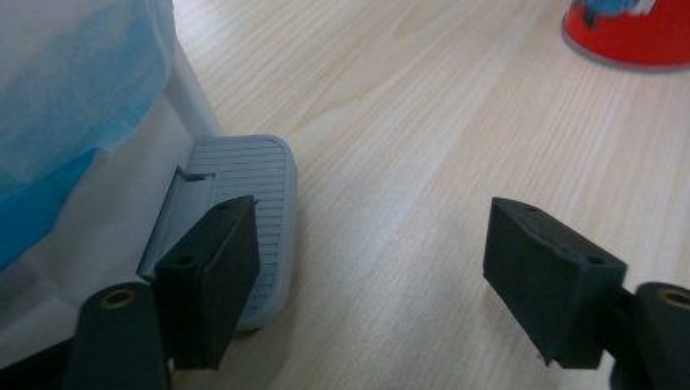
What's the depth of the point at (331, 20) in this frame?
approx. 231 mm
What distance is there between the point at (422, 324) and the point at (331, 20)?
approx. 198 mm
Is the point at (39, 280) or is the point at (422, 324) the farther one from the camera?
the point at (422, 324)
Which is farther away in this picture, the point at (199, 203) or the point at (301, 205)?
the point at (301, 205)
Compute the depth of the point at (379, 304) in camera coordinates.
approx. 121 mm
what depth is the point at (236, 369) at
approx. 115 mm
